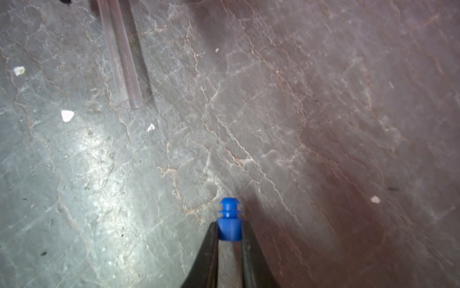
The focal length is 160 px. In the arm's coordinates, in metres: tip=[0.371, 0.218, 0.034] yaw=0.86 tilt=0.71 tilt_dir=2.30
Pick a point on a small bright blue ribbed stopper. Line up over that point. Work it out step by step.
Small bright blue ribbed stopper: pixel (228, 209)
Spot straight below the gripper: (228, 233)
Gap right in the image ≈ -0.001 m
Gap up in the image ≈ 0.014 m
Image right, in the arm's axes = (cos(yaw), sin(yaw)) = (cos(0.86), sin(0.86)) = (0.652, 0.758)
Image up, in the arm's axes = (-sin(yaw), cos(yaw)) = (-0.758, 0.652)
Move = gap right × image right + gap up × image up = -0.001 × (0.652, 0.758) + 0.014 × (-0.758, 0.652) = (-0.011, 0.008) m
Target = tip + move = (0.371, 0.218) + (-0.011, 0.008) = (0.360, 0.226) m
Length of the move = √((-0.011)² + 0.008²) = 0.014 m
Already lined up (within 0.02 m)? 0.014 < 0.02, so yes
